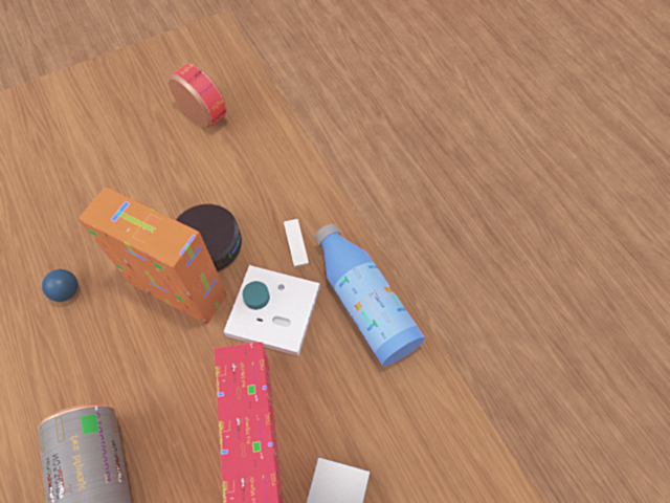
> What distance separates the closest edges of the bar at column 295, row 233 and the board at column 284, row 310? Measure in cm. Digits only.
2
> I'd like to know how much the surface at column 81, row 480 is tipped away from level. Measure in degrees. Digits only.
13
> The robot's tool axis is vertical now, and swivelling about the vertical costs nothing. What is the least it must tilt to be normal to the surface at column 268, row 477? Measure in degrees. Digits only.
0
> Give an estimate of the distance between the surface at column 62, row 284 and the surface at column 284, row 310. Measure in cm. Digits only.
26
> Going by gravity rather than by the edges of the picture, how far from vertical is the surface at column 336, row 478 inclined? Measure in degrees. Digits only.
90
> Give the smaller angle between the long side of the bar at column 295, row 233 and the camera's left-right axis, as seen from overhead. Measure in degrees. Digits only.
76
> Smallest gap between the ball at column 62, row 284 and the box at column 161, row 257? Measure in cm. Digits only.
6
